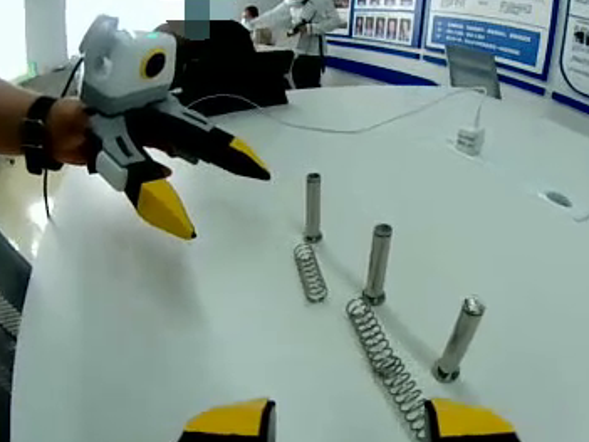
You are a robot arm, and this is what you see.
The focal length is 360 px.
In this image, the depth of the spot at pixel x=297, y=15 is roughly 218 cm.
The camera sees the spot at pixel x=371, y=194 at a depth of 37 cm.
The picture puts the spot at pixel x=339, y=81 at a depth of 387 cm.
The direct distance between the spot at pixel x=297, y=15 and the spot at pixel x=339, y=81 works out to 178 cm.
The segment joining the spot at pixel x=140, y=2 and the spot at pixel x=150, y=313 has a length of 448 cm.
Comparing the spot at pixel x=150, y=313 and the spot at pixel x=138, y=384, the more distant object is the spot at pixel x=150, y=313.
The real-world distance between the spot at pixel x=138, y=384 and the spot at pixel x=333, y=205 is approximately 24 cm.
